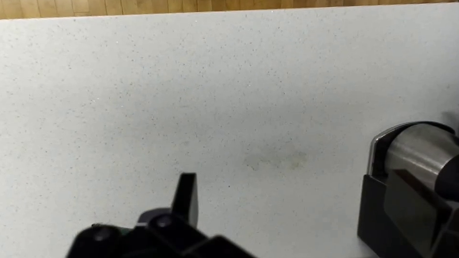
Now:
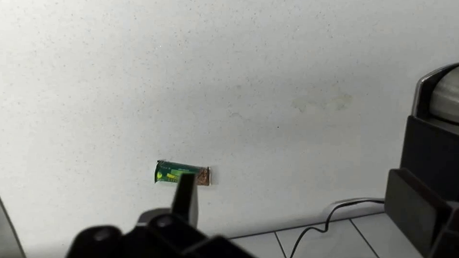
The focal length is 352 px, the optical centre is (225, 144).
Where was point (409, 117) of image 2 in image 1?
[365, 176]
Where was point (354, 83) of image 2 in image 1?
[308, 141]
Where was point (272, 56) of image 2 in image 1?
[222, 112]
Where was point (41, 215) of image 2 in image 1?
out of view
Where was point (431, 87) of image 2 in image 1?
[385, 145]
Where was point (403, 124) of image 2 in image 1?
[359, 184]
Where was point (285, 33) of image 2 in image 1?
[236, 89]
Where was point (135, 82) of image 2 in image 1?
[68, 136]
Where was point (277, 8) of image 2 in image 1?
[227, 63]
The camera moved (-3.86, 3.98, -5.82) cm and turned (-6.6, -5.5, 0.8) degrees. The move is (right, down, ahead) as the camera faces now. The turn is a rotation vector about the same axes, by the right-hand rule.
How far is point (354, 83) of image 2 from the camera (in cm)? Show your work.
Same point in image 1: (308, 141)
Lens distortion: small
Corrected for the turn = (308, 141) rotated by (6.6, 5.5, -0.8) degrees = (345, 98)
Parallax in y = 98 - 83 = 15 px
Pixels from centre = 98 - 144 = -46 px
Depth = (focal length × move down - pixels from centre × move ahead) / parallax = (352 × 3.98 - (-46) × (-5.82)) / 15 = (1400.96 - 267.72) / 15 = 1133.24 / 15 = 75.5 cm
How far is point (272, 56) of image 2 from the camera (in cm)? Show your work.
Same point in image 1: (222, 112)
Lens distortion: small
Corrected for the turn = (222, 112) rotated by (6.6, 5.5, -0.8) degrees = (255, 70)
Parallax in x = 255 - 272 = -17 px
Pixels from centre = 255 - 225 = 30 px
Depth = (focal length × move right - pixels from centre × move ahead) / parallax = (352 × (-3.86) - 30 × (-5.82)) / (-17) = (-1358.72 - (-174.6)) / (-17) = -1184.12 / (-17) = 69.7 cm
